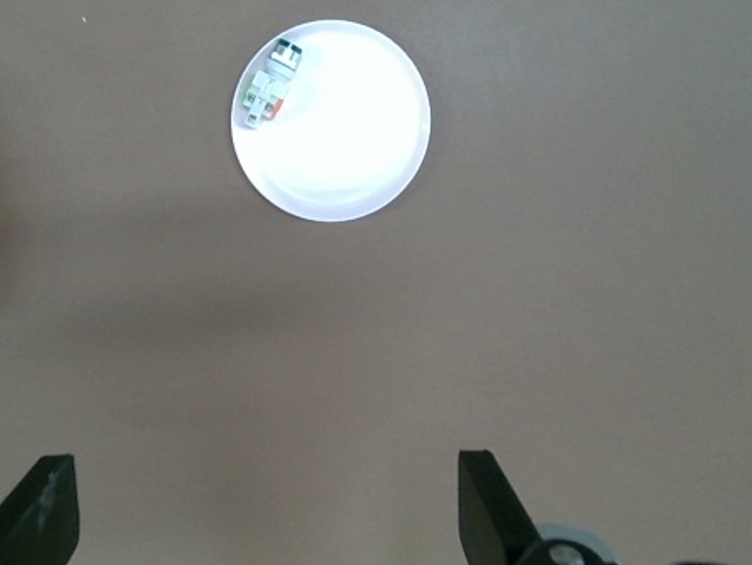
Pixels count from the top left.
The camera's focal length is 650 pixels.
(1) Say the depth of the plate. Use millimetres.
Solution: 618 mm
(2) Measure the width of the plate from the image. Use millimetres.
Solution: 184 mm
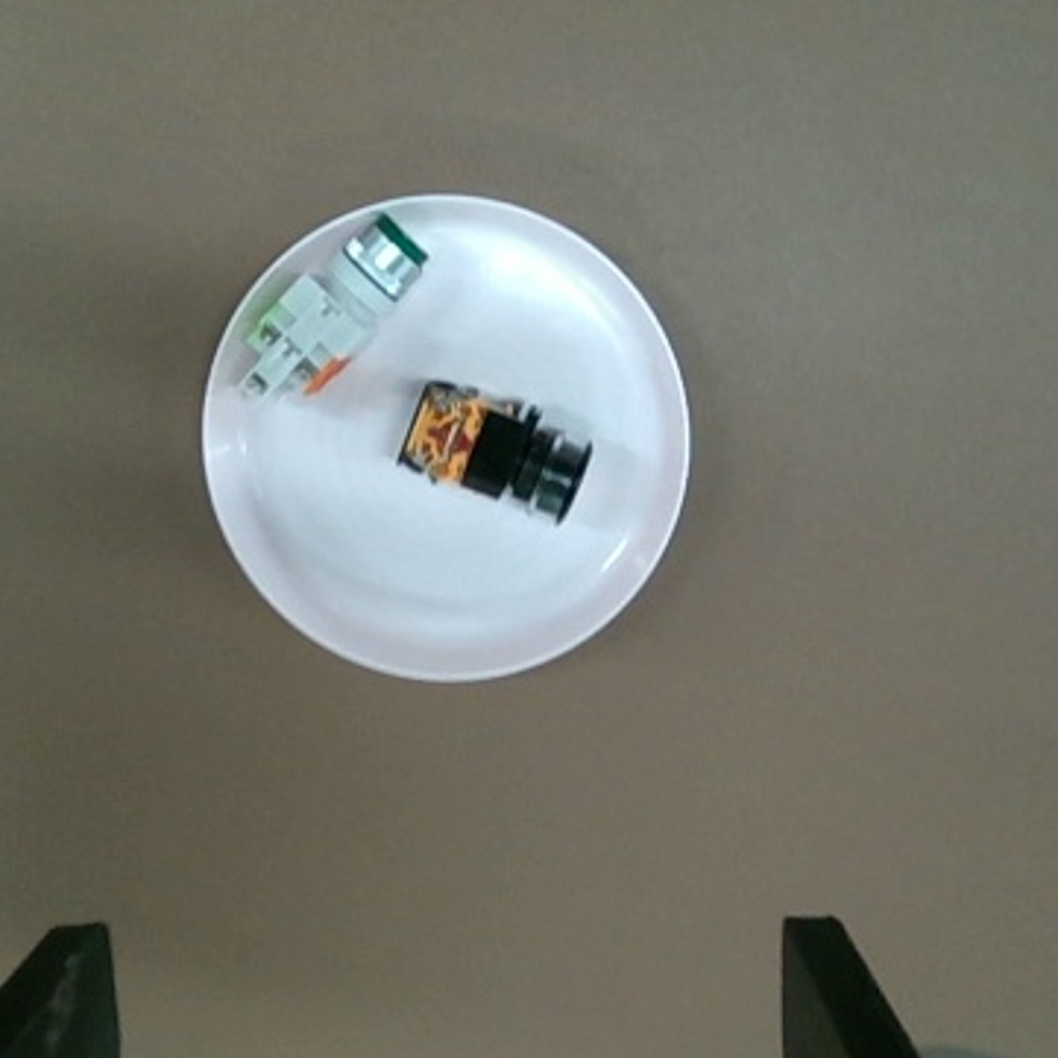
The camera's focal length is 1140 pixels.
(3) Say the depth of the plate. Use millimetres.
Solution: 456 mm
